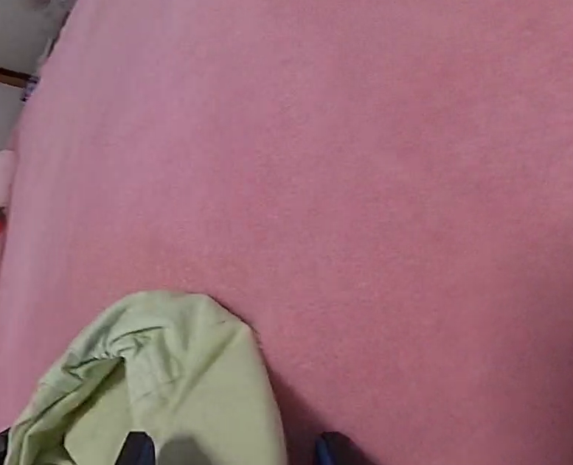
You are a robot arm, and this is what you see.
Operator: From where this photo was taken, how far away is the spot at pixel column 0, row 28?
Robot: Approximately 140.2 cm
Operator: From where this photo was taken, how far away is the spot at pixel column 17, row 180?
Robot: Approximately 87.2 cm
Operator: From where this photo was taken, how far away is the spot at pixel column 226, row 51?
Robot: Approximately 21.2 cm
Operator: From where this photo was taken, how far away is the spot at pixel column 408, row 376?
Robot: Approximately 9.5 cm
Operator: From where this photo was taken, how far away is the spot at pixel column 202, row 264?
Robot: Approximately 17.6 cm
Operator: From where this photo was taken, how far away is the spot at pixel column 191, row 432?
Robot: Approximately 12.1 cm
